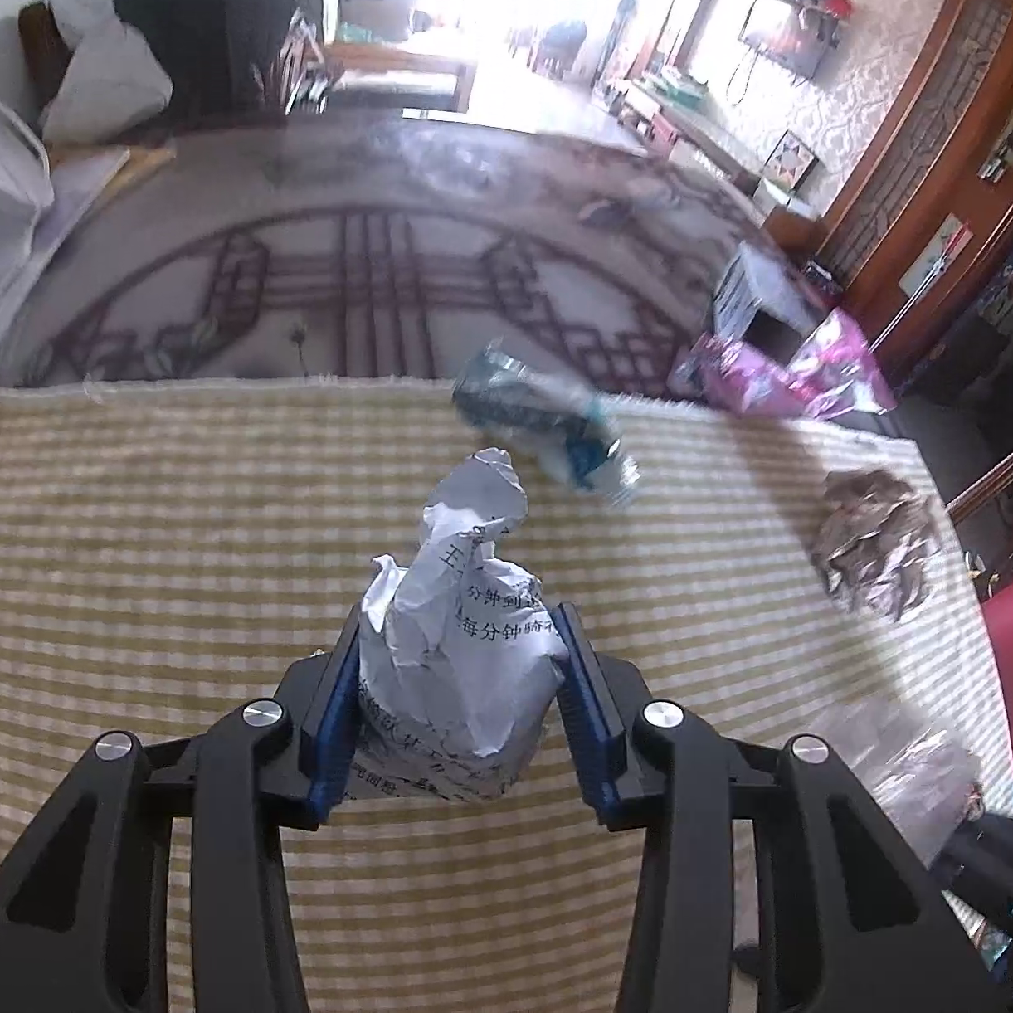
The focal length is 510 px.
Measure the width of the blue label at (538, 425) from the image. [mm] 36 millimetres
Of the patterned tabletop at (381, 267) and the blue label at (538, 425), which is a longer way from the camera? the patterned tabletop
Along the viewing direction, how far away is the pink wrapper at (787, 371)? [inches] 9.6 inches
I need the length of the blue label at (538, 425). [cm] 8.5 centimetres
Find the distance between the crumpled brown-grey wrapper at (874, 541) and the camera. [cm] 19.7 centimetres
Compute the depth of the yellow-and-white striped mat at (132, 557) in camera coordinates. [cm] 16.9 centimetres
